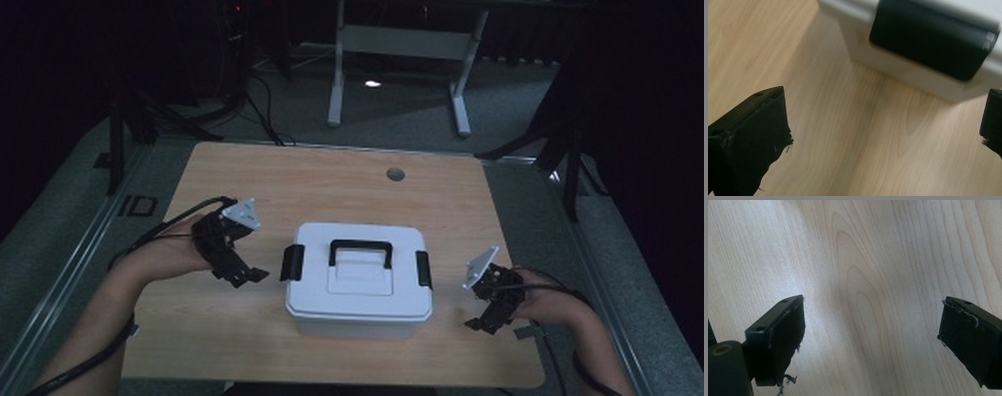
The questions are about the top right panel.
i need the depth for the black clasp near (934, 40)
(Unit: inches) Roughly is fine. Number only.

5

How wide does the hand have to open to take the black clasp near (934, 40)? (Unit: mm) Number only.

35

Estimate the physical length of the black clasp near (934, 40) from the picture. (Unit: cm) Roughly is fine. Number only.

7

